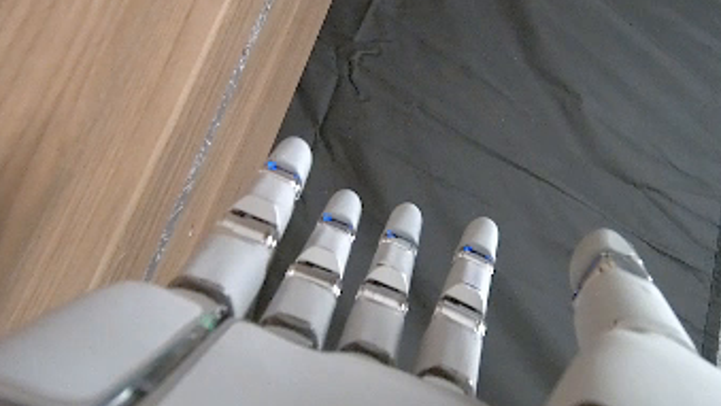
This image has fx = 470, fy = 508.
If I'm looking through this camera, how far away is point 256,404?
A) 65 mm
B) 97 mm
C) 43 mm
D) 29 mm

A

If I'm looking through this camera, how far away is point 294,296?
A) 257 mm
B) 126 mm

B

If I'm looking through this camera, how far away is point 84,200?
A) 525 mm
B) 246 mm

B

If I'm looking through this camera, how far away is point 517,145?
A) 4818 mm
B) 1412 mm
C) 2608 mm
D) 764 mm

D

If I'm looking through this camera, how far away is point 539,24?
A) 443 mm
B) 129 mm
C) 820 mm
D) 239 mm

C

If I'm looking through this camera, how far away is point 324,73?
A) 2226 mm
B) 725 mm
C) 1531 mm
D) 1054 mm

B

